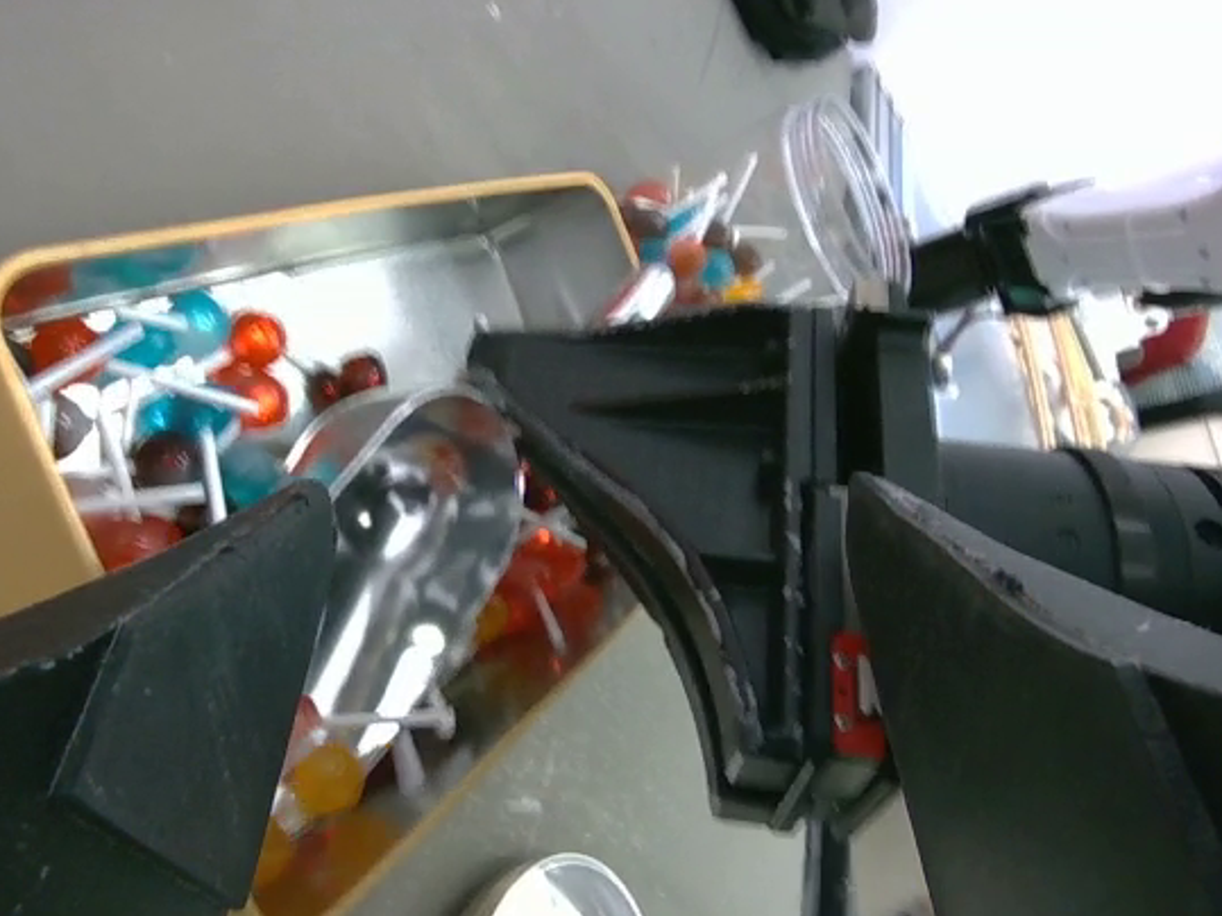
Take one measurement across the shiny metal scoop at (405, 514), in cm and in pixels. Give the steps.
Real size ≈ 6.8 cm
Opposite edges: (395, 395), (422, 698)
Size in pixels = sqrt((422 - 395)^2 + (698 - 395)^2) = 304 px
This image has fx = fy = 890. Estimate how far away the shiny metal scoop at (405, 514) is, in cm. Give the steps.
Distance = focal length * real size / size in pixels = 890 * 6.8 / 304 = 19.9 cm
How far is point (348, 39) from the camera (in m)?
0.277
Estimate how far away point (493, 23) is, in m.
0.348
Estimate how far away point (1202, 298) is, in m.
0.468
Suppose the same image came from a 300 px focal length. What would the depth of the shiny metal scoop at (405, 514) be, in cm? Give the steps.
Distance = focal length * real size / size in pixels = 300 * 6.8 / 304 = 6.7 cm
